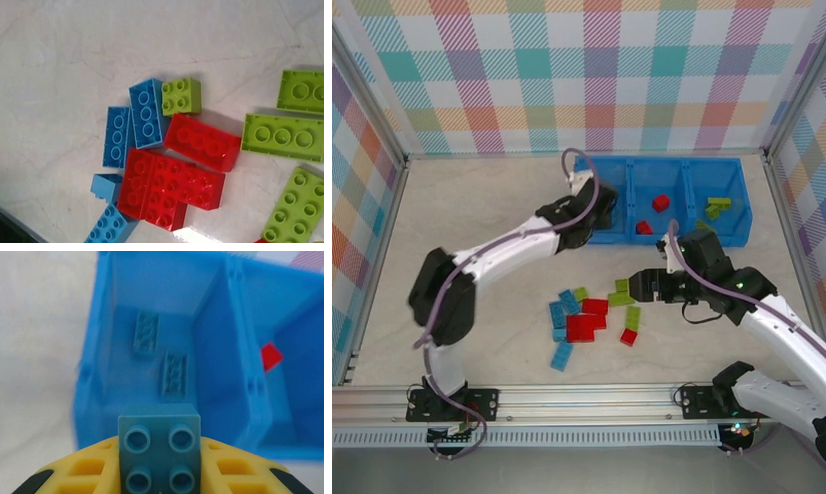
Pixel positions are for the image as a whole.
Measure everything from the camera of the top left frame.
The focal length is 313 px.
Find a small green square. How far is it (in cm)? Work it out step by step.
Position in the image: (181, 97)
Edges: (162, 97), (201, 96)
Size in pixels = sqrt((201 - 162)**2 + (97 - 96)**2) = 39 px
Physical size ~ 3.6 cm
Distance = focal length * physical size / size in pixels = 313 * 3.6 / 39 = 28.9 cm
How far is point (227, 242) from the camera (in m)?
0.27
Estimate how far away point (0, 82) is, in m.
0.49
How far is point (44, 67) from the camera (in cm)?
43.0
